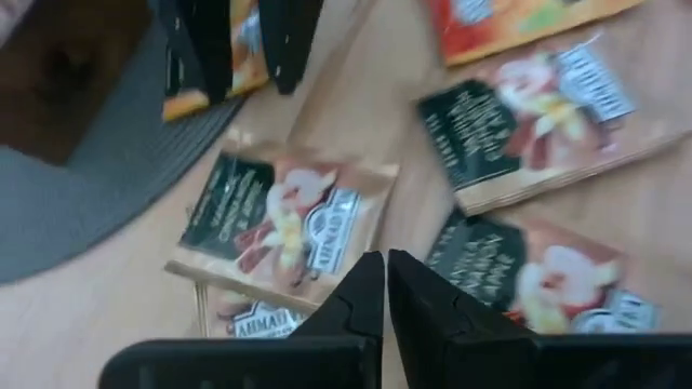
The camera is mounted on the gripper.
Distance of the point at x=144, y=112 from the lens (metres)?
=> 0.186 m
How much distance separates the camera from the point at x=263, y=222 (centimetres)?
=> 14.4 cm
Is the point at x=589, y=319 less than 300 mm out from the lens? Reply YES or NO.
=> YES
